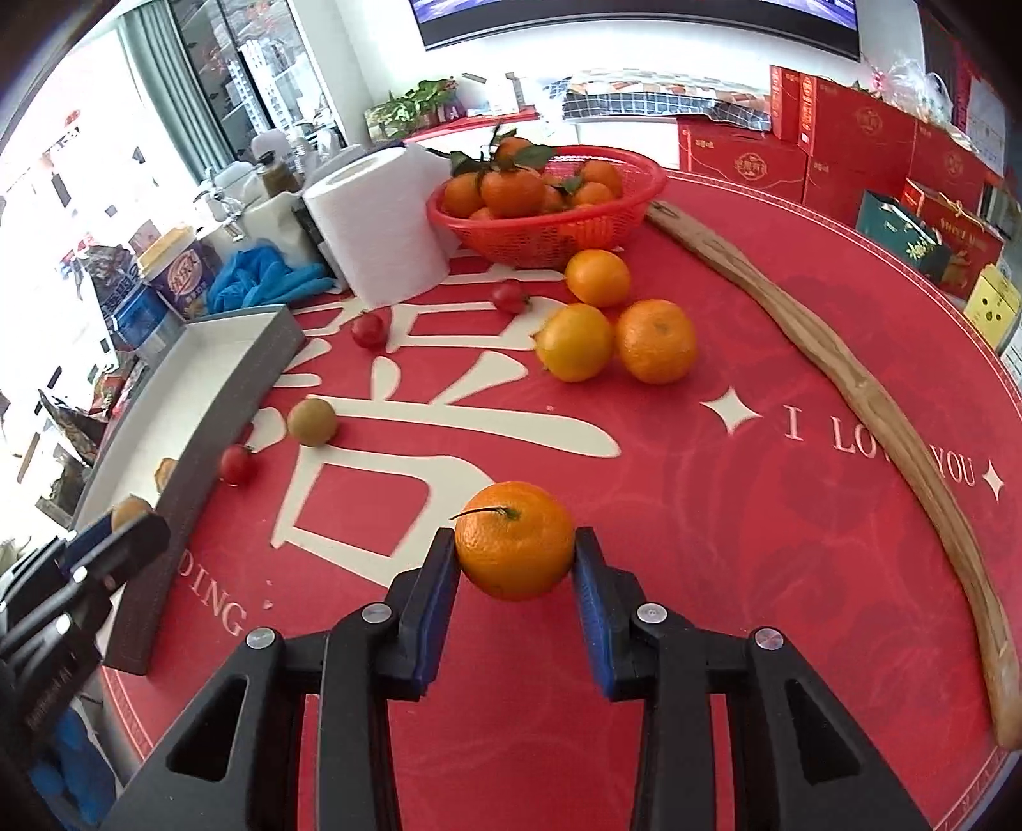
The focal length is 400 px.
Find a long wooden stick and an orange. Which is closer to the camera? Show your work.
Long wooden stick: at (850, 384), depth ≈ 14.3 cm
Orange: at (515, 541), depth ≈ 10.2 cm
Comparison: 10.2 < 14.3
Closer: orange
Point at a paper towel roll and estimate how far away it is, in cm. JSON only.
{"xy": [377, 224], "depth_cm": 21.5}
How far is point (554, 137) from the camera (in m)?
1.199
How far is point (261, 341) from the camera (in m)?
0.226
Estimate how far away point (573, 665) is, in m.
0.119
